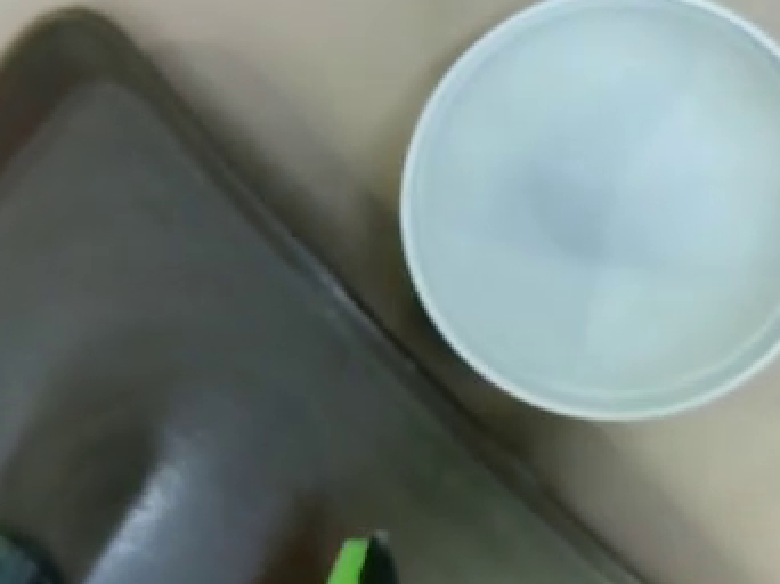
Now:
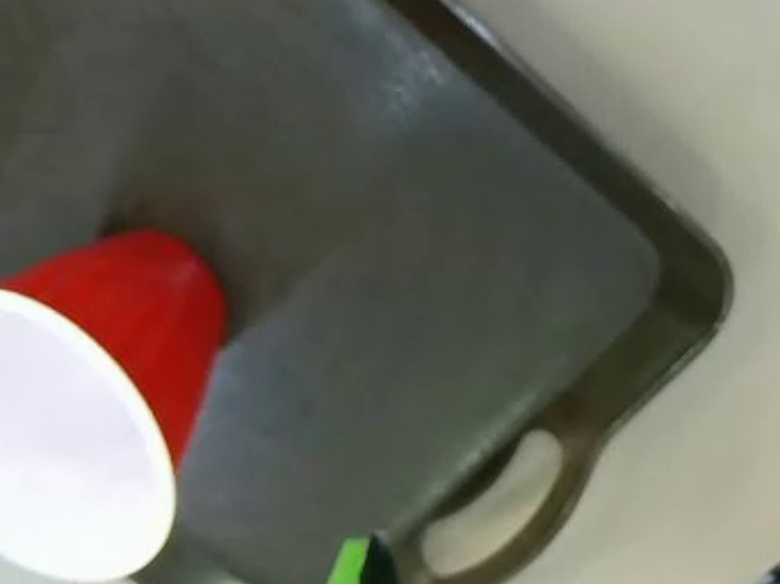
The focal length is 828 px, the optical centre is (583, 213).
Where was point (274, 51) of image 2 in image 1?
[407, 536]
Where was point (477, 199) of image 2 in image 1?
out of view
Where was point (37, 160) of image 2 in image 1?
[140, 575]
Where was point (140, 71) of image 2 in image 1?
[258, 529]
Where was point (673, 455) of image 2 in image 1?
out of view
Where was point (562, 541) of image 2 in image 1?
out of view
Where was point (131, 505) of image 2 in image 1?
out of view
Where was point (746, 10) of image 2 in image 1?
out of view
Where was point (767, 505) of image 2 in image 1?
out of view
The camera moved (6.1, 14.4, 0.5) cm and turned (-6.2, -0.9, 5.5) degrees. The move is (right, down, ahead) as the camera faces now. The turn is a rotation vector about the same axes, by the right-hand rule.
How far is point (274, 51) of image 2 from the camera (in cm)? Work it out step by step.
Same point in image 1: (407, 536)
Lens distortion: too large to triangulate
Estimated depth ≈ 27.4 cm
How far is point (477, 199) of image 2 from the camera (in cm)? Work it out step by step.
Same point in image 1: out of view, so can't triangulate
Estimated depth ≈ 29.7 cm
